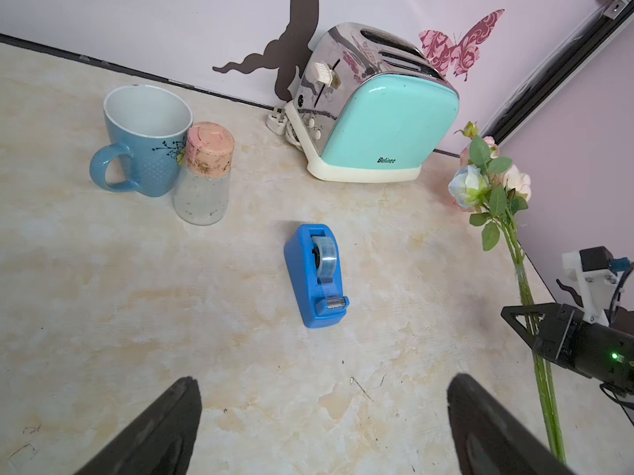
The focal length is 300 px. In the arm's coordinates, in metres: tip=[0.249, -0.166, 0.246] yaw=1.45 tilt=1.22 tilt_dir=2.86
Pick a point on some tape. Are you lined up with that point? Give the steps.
Tape: at (325, 251)
Going straight down, the gripper lands at: (214, 463)
Offset right in the image ≈ 0.078 m
Offset up in the image ≈ 0.194 m
Image right, in the arm's axes = (cos(yaw), sin(yaw)) = (cos(1.45), sin(1.45)) = (0.121, 0.993)
Image up, in the arm's axes = (-sin(yaw), cos(yaw)) = (-0.993, 0.121)
Move = offset right · image right + offset up · image up = 0.078 · (0.121, 0.993) + 0.194 · (-0.993, 0.121) = (-0.183, 0.101) m
Target = tip + move = (0.249, -0.166) + (-0.183, 0.101) = (0.066, -0.065) m
Length of the move = √((-0.183)² + 0.101²) = 0.209 m
Lined up (within 0.02 m)? 0.209 ≥ 0.02, so no
